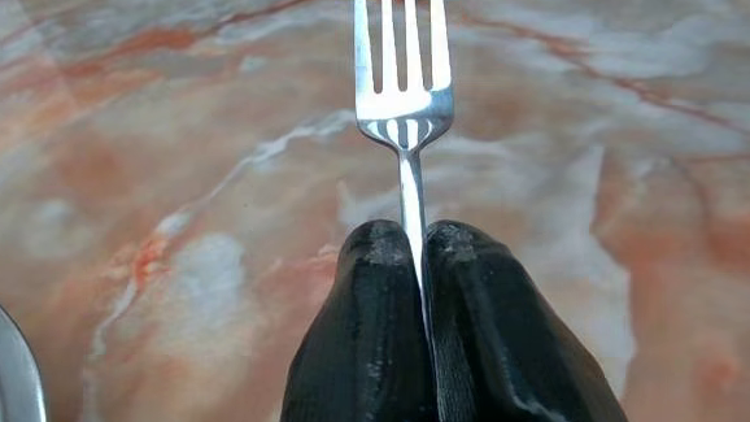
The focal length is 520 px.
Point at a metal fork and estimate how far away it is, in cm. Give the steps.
Pixel: (405, 120)
Endpoints: (364, 133), (449, 126)
Size in the image = √((449 − 364)² + (133 − 126)²) = 85 px
Actual size ≈ 2.0 cm
Depth = focal length × actual size / size in the image = 520 × 2.0 / 85 = 12.2 cm
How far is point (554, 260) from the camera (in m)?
0.18
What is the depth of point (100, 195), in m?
0.24
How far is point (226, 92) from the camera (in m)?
0.30
